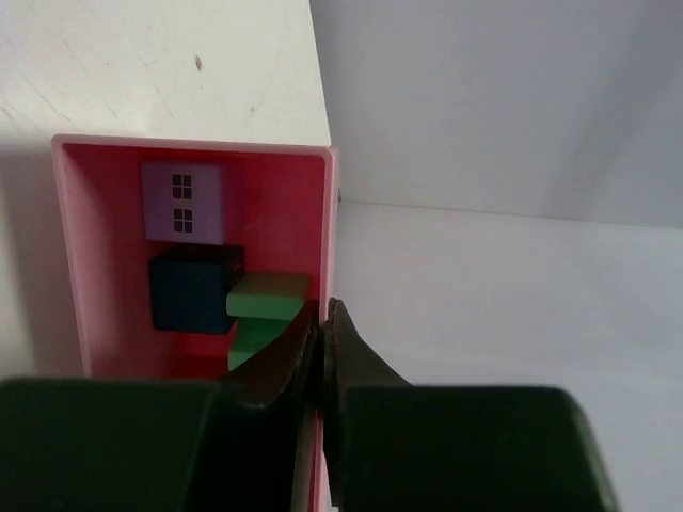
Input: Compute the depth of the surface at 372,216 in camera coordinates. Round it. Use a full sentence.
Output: The image puts the surface at 372,216 at a depth of 27 inches.
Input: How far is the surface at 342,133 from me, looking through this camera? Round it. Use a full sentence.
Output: The camera is separated from the surface at 342,133 by 23 inches.
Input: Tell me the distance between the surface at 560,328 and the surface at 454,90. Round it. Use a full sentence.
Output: The 3D distance between the surface at 560,328 and the surface at 454,90 comes to 14 inches.
